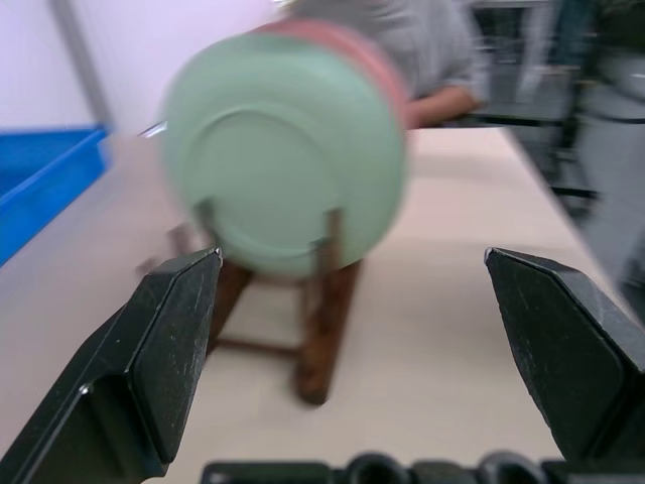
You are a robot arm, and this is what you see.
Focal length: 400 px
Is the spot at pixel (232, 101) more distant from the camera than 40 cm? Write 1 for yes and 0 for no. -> 0
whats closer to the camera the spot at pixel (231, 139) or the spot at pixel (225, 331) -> The spot at pixel (231, 139)
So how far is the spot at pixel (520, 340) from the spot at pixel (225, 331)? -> 26.1 cm
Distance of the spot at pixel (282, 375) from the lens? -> 28.5 cm
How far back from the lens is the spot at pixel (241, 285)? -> 34.8 cm
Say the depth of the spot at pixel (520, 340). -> 8.6 cm
